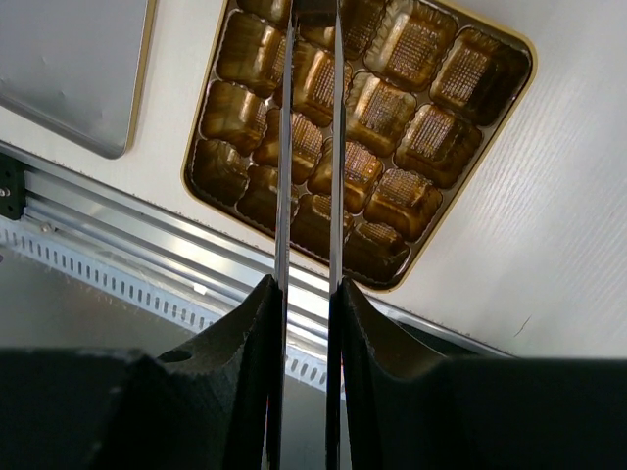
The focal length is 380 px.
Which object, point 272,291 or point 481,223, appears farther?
point 481,223

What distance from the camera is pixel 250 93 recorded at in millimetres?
259

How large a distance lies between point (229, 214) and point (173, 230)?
0.389 feet

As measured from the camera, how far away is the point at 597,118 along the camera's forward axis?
0.247m

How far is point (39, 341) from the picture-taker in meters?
0.499

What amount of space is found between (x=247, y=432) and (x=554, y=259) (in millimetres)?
296

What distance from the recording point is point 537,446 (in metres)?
0.029

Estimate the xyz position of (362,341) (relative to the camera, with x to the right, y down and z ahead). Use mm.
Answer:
(10, 23, 83)

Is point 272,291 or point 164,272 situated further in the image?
point 164,272

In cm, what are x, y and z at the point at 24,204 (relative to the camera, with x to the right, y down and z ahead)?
(-31.5, -3.3, 41.2)

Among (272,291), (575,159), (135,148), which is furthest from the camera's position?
(135,148)

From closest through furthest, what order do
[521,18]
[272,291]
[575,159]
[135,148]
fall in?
[272,291] → [521,18] → [575,159] → [135,148]

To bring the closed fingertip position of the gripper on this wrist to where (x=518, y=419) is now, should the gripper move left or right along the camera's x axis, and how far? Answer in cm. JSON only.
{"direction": "right", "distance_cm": 1.9}

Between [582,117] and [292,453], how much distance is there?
0.447 meters

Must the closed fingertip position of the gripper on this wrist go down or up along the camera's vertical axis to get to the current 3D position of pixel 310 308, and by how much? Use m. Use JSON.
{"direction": "down", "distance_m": 0.053}

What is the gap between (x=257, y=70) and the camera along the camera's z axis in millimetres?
259

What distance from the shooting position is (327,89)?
266 mm

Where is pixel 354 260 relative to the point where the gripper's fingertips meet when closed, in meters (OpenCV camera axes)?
(0.032, 0.001, 0.133)

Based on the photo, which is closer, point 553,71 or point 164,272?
point 553,71

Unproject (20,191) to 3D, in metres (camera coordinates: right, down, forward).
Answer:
(-0.312, -0.046, 0.401)

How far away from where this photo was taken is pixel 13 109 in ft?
1.176

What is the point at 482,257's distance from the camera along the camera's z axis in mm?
304

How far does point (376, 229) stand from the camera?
0.887 feet

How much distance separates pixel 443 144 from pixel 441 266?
112mm

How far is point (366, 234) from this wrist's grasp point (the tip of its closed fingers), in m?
0.134

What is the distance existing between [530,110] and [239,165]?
206 millimetres

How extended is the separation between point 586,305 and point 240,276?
0.971ft
